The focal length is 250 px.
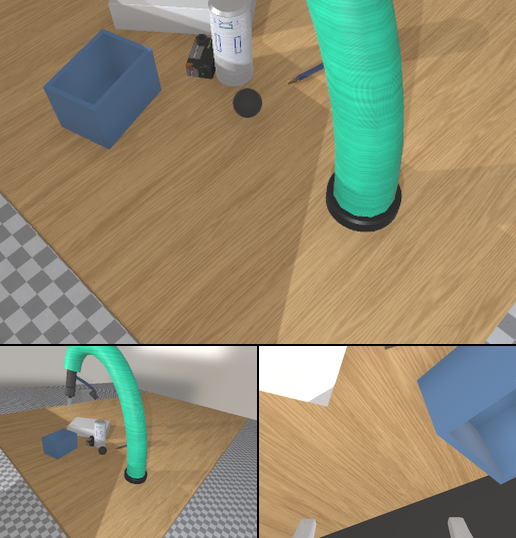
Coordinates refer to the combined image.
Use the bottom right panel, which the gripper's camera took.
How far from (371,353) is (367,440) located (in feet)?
0.378

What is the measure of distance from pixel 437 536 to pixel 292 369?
0.512 m

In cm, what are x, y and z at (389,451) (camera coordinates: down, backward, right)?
(1.3, -32.9, 0.2)

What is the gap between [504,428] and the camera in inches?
11.40

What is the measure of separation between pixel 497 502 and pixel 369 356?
463mm

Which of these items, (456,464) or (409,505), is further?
(409,505)

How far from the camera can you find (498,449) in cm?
28.3

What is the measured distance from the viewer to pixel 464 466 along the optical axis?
375 millimetres

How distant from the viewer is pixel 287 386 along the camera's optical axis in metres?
0.183

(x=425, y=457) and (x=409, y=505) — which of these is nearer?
(x=425, y=457)

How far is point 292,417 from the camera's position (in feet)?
0.877

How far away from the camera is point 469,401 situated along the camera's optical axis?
0.191 metres

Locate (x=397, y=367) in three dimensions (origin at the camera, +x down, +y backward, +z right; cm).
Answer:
(-7.3, -24.0, 1.0)

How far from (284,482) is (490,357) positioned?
0.302 metres

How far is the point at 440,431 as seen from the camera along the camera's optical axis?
198mm

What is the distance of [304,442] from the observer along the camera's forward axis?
0.297m
